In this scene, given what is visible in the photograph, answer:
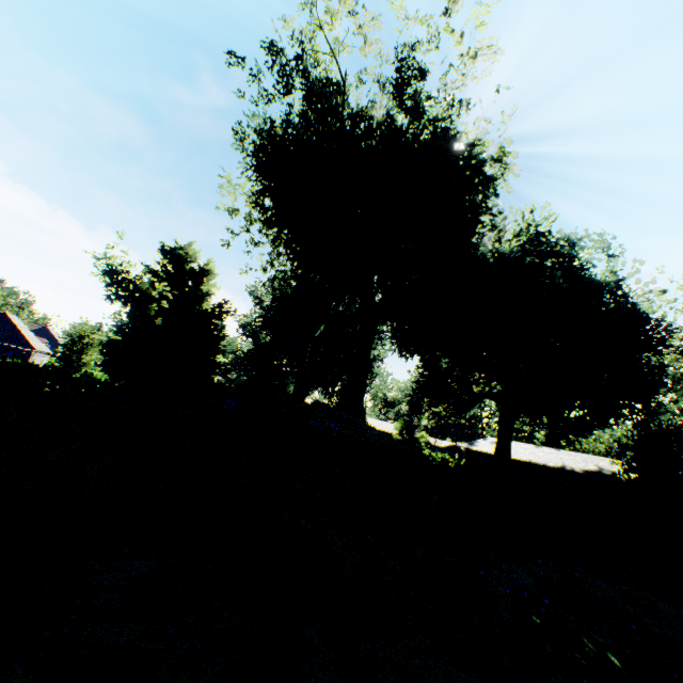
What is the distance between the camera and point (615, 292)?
94.2 feet

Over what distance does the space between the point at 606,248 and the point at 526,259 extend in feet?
24.7

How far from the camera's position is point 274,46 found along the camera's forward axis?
50.8 feet

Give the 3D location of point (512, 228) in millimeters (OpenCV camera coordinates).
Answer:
(14459, -9504, 28828)

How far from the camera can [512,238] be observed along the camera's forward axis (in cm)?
2856

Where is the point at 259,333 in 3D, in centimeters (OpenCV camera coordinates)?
(-1520, -149, 6359)

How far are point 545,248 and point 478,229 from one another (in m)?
5.38

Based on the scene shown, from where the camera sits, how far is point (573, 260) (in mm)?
25531

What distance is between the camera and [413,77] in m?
15.6

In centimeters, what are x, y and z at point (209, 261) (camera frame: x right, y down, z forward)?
(-2090, -1261, 5416)

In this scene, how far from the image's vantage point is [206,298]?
54.9m

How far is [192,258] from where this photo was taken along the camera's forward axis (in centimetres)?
5238

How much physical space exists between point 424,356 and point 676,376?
23742 mm

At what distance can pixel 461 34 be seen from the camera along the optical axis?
15453mm

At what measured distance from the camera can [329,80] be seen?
55.5 ft
